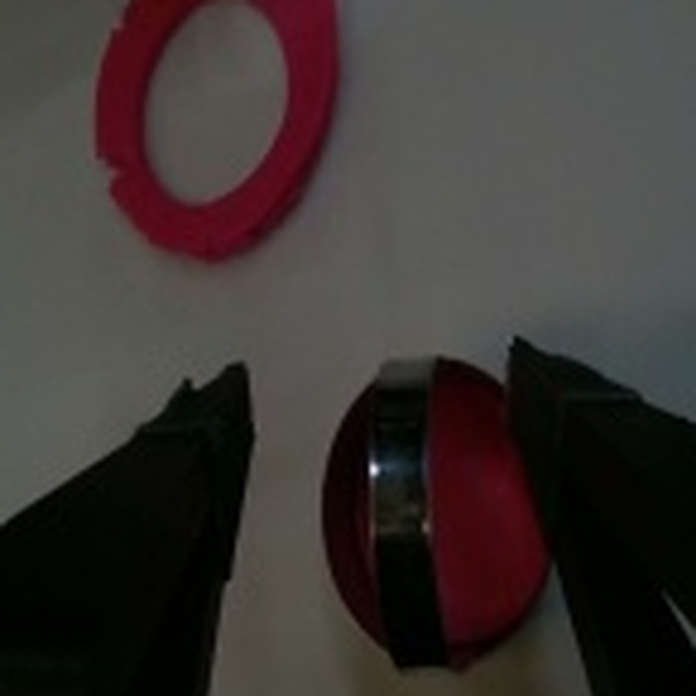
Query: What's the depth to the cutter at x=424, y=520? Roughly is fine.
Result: 16 cm
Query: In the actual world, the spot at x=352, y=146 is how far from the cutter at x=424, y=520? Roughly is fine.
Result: 10 cm
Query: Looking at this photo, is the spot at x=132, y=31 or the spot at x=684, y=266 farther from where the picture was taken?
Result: The spot at x=132, y=31
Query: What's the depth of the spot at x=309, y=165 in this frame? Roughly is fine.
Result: 23 cm
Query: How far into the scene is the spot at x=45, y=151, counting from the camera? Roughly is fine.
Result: 26 cm
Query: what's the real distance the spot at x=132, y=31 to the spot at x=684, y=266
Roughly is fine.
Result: 19 cm
